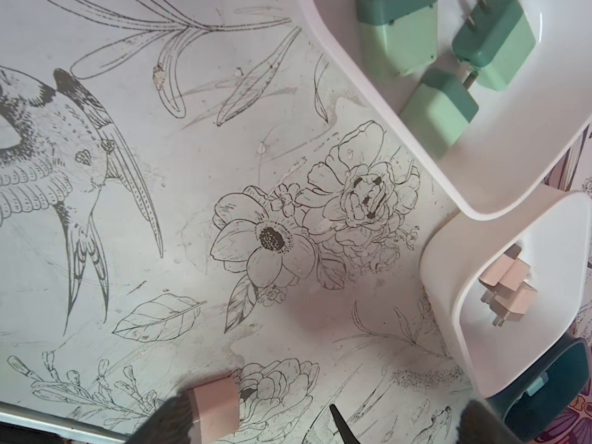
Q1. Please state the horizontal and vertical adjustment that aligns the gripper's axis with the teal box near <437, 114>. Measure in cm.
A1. Go 7.5 cm right and 3.8 cm up.

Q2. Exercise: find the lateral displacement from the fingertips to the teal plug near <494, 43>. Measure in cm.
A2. Just about 11.0 cm right.

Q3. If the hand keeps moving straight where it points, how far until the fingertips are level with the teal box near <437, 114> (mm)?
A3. About 183 mm.

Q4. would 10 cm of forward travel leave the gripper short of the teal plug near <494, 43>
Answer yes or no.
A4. Yes

